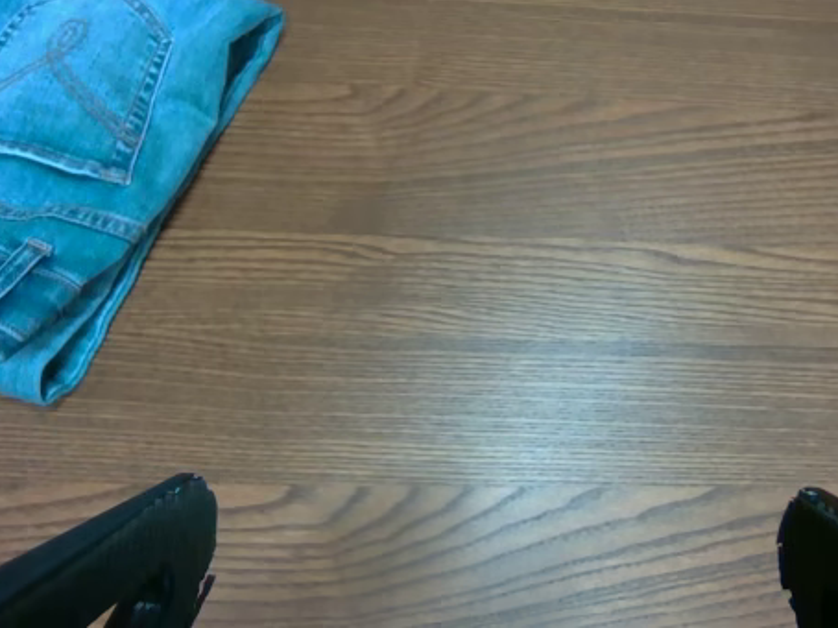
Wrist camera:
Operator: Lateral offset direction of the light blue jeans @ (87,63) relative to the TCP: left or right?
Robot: The light blue jeans are positioned to the gripper's left.
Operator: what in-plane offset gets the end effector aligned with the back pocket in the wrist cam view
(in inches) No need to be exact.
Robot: The lateral and vertical move bringing the gripper in line with the back pocket is 11 inches left and 1 inch up.
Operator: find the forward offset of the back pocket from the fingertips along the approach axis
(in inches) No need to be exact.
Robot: Moving straight along its axis, the tool tip reaches the level of the back pocket after 12 inches.
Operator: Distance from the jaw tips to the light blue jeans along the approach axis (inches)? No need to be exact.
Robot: Projected onto the approach axis, the distance from the fingertips to the light blue jeans comes to 13 inches.
